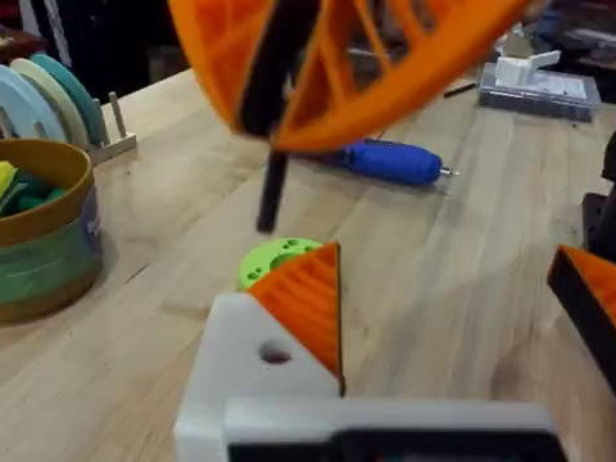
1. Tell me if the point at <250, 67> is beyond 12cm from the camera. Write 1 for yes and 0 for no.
0
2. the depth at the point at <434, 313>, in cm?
approximately 39.2cm
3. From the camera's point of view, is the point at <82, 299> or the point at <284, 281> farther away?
the point at <82, 299>
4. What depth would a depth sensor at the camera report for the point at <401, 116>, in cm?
approximately 8.5cm
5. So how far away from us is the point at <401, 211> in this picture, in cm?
approximately 52.1cm
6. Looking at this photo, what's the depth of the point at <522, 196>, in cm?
approximately 55.4cm
